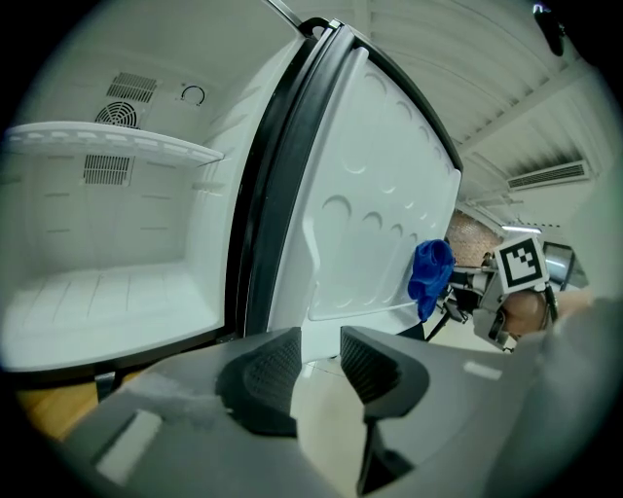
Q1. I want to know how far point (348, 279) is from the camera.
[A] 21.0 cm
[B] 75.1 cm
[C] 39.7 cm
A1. [A]

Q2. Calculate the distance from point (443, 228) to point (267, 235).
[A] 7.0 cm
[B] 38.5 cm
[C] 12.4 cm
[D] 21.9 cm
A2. [B]

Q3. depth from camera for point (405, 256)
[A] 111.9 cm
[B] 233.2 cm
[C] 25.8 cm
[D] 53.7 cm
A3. [C]

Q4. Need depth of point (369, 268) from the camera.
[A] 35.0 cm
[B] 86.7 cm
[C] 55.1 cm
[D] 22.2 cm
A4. [D]

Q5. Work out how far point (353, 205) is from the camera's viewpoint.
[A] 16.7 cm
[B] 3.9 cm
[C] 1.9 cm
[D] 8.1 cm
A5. [A]

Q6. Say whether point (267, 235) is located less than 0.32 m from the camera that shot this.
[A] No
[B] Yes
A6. [B]

